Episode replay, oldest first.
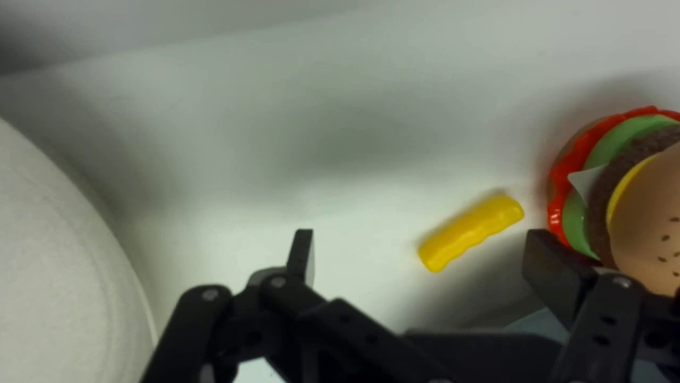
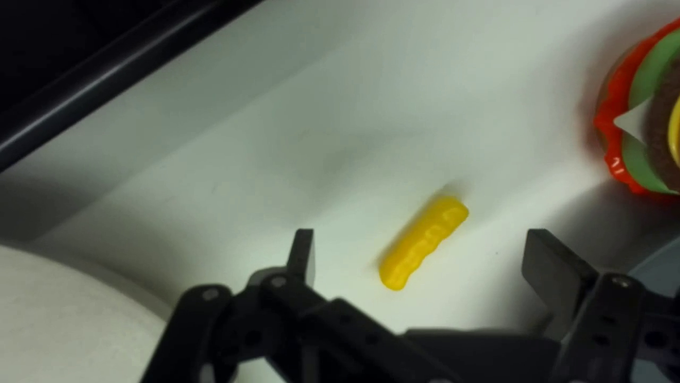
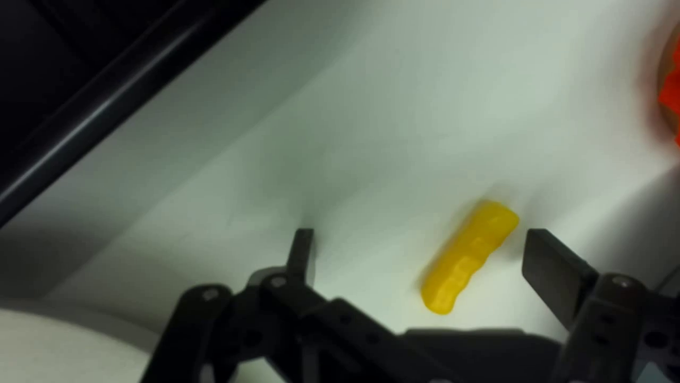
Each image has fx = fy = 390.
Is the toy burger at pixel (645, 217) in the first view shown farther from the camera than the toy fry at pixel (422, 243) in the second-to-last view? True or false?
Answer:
false
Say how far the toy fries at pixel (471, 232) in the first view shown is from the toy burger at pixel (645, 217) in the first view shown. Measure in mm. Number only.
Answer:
68
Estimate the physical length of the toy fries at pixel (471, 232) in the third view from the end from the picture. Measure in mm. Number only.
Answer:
53
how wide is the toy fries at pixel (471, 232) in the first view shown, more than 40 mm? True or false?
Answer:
false
